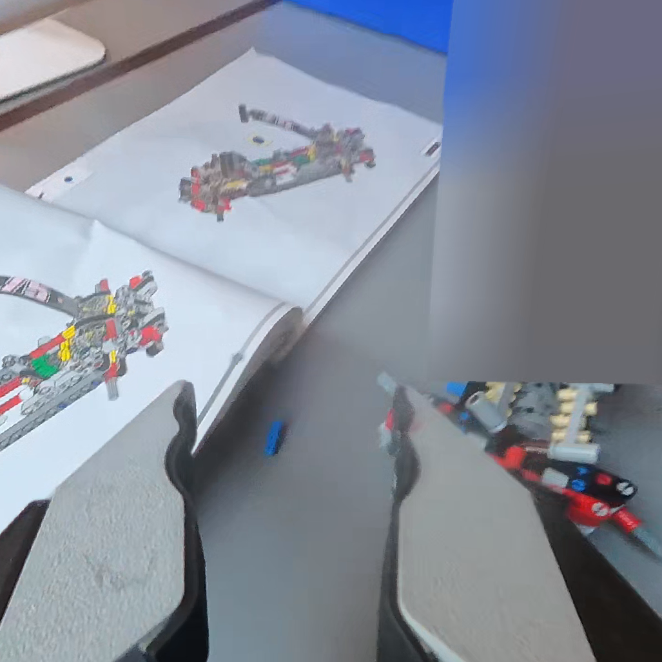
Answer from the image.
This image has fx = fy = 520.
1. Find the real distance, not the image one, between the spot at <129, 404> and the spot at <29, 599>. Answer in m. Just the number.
0.134
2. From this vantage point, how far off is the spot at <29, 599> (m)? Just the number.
0.065
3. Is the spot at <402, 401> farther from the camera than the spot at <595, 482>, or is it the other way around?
spot at <595, 482>
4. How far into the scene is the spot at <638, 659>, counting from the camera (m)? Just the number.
0.062
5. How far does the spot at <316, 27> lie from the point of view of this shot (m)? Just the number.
0.550
